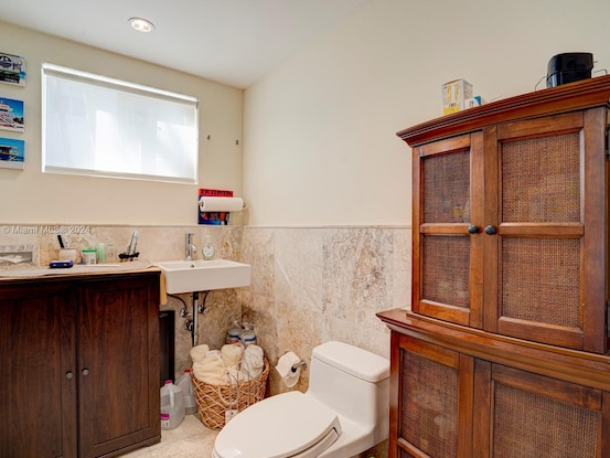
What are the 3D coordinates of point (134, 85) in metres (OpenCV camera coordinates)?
(-1.31, -1.10, 2.55)

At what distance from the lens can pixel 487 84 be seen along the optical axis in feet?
4.53

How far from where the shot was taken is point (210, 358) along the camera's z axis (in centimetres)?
236

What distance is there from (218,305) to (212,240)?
56 cm

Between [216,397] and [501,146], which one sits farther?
[216,397]

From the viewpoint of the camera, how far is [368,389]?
4.90 ft

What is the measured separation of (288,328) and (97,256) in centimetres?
142

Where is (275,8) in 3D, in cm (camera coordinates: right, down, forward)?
(-17, -127, 192)

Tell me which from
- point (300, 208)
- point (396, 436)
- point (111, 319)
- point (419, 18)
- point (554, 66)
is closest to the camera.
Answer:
point (554, 66)

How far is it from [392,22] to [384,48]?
12 centimetres

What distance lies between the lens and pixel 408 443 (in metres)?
1.24

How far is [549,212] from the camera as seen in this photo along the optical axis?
0.92 m

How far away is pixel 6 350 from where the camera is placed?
1693 mm

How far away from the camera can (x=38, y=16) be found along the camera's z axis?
6.63 feet

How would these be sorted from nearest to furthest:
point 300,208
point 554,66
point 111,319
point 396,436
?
point 554,66
point 396,436
point 111,319
point 300,208

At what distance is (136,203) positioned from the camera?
2.53 metres

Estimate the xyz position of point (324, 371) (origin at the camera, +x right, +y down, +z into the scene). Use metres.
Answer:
(0.10, 0.73, 1.70)

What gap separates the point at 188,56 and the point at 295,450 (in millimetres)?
2579

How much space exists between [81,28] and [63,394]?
7.31 feet

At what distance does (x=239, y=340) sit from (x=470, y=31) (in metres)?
2.51

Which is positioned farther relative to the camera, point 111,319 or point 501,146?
point 111,319

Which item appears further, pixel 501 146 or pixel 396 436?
pixel 396 436

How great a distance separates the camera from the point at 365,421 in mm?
1496
